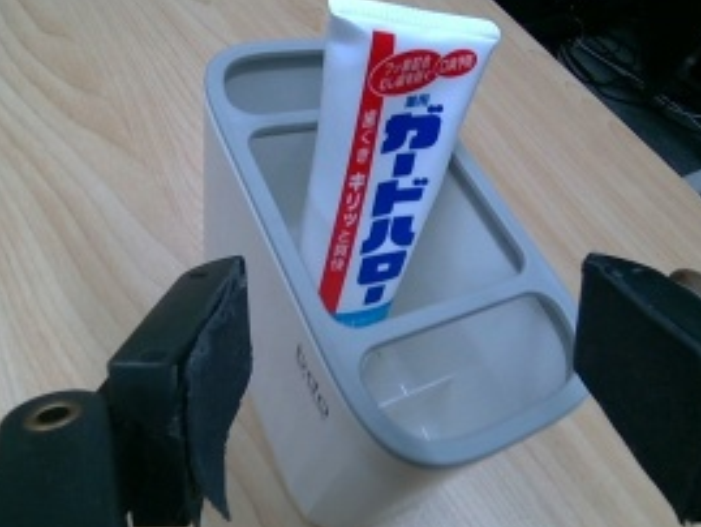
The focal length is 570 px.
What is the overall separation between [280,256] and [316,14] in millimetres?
323

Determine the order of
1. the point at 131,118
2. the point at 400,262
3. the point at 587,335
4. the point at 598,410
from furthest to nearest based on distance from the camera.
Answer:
the point at 131,118 > the point at 598,410 > the point at 400,262 > the point at 587,335

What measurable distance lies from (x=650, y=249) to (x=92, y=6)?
390mm

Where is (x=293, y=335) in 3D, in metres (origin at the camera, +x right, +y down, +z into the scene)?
(-0.016, 0.020, 0.156)

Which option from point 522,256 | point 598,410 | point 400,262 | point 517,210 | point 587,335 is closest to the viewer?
point 587,335

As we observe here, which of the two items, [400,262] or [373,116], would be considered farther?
[400,262]

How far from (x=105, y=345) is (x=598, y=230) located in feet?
0.962

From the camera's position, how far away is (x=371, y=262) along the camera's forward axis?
18.9 centimetres

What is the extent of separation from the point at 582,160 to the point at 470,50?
0.274m

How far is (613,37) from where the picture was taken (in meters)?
1.943

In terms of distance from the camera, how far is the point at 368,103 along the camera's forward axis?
15.6cm

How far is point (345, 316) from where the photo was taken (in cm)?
20.0

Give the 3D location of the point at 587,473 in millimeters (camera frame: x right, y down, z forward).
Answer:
(110, 98, 261)

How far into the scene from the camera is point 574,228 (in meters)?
0.355

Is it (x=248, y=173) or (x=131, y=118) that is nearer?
(x=248, y=173)

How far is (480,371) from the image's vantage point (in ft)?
0.664

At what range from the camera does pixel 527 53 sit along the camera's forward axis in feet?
1.506

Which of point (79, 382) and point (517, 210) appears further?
point (517, 210)

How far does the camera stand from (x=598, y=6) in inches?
71.29

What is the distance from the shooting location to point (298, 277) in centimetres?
14.9

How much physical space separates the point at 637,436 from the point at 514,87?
388 mm

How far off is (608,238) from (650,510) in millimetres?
166

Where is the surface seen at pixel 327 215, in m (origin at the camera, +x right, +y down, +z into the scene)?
(-0.007, -0.015, 0.178)
